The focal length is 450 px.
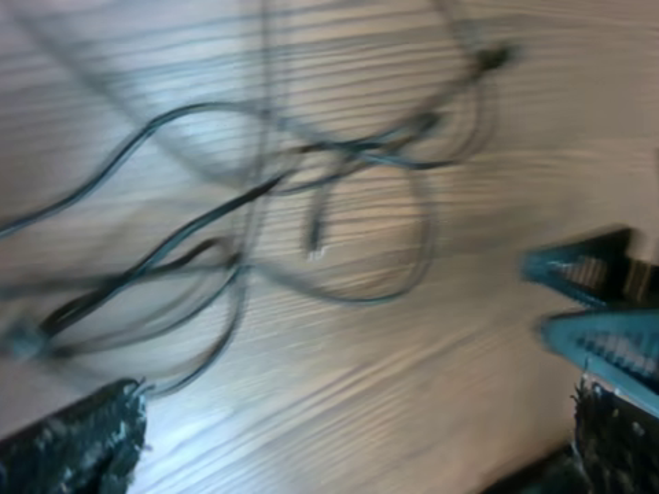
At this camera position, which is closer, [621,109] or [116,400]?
[116,400]

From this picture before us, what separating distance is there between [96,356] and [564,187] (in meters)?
0.443

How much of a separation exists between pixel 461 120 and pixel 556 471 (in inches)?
16.88

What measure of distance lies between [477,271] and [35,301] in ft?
1.124

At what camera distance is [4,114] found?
244 mm

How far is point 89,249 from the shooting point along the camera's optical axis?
27.3cm

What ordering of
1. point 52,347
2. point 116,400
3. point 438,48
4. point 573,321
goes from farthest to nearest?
point 438,48
point 52,347
point 573,321
point 116,400

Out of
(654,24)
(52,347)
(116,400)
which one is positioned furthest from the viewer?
(654,24)

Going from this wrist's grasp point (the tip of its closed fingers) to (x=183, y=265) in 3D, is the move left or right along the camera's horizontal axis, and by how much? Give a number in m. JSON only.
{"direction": "left", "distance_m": 0.101}

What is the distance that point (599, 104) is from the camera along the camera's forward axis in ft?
1.480

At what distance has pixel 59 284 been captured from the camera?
0.886ft

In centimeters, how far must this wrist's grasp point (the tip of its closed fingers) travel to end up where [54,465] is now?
5.5

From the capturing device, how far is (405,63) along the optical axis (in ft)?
1.118

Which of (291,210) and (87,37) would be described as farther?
(291,210)

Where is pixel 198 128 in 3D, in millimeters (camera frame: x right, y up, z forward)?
(-81, 74, 286)

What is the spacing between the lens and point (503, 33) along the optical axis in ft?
1.237

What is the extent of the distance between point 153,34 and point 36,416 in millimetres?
235

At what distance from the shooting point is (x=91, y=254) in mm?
274

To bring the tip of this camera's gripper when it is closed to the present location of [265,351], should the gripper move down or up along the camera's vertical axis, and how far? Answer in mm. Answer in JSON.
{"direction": "down", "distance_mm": 44}

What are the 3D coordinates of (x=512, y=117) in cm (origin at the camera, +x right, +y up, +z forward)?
(17.0, 12.0, 39.9)

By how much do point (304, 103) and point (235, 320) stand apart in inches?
6.26

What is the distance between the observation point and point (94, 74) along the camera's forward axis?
0.257 m

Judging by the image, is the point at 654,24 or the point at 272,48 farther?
the point at 654,24

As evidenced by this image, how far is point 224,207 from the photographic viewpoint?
302 millimetres

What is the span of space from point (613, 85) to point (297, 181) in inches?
14.84

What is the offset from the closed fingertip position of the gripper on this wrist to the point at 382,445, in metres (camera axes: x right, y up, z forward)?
(0.042, -0.148, 0.309)

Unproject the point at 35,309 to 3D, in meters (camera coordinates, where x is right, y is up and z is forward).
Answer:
(-0.167, -0.036, 0.267)
